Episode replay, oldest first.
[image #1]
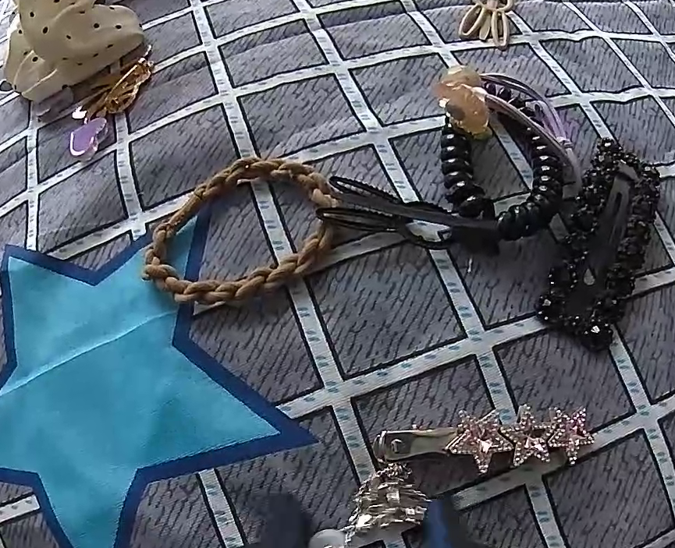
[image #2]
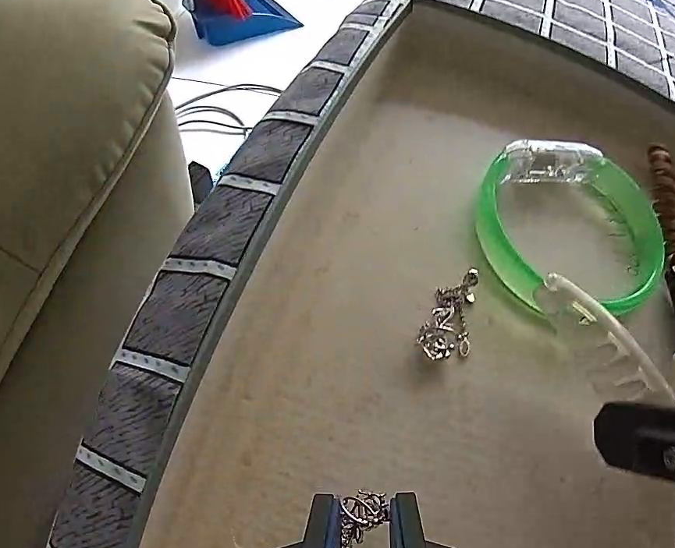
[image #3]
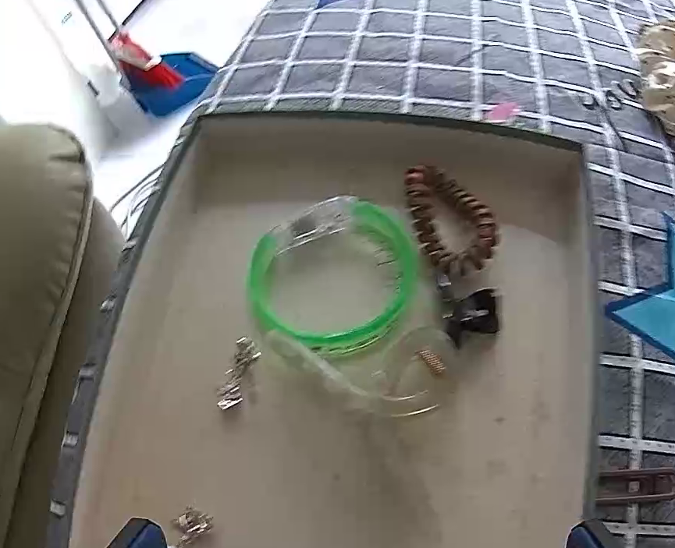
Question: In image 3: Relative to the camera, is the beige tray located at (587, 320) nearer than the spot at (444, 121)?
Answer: Yes

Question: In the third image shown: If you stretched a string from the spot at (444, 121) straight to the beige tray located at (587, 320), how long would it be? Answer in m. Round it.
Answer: 0.12

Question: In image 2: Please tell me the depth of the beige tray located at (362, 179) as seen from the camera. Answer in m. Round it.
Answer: 0.18

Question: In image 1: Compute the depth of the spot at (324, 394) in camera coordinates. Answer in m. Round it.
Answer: 0.13

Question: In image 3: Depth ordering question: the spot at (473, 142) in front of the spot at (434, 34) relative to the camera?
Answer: Yes

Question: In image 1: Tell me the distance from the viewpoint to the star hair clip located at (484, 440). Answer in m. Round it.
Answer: 0.12

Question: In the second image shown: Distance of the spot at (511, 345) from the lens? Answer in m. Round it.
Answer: 0.15

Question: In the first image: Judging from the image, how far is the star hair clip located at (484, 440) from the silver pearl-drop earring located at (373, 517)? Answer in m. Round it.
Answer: 0.04

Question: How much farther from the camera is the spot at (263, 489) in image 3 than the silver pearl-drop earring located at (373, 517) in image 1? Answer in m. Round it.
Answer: 0.08

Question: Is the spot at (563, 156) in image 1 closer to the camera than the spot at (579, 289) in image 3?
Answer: Yes

